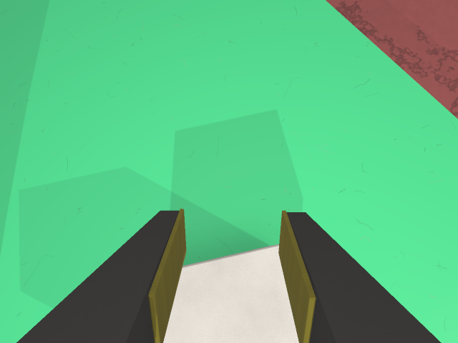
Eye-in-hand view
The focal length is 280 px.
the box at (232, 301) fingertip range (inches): 3.5
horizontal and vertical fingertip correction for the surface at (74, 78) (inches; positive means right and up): [-7.0, 1.5]
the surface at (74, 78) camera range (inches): 12.4
